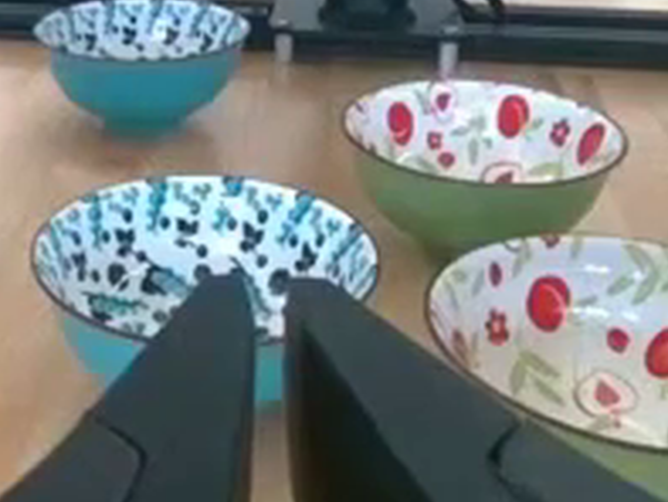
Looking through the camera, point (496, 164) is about 59.3 cm away.
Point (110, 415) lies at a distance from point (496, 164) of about 52.9 cm.
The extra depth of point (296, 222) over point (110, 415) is 37.0 cm.
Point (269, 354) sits 36.5 cm from the camera.
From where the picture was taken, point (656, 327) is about 42.6 cm away.
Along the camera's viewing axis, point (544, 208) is 49.9 cm out.
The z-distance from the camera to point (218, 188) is 45.6 cm.
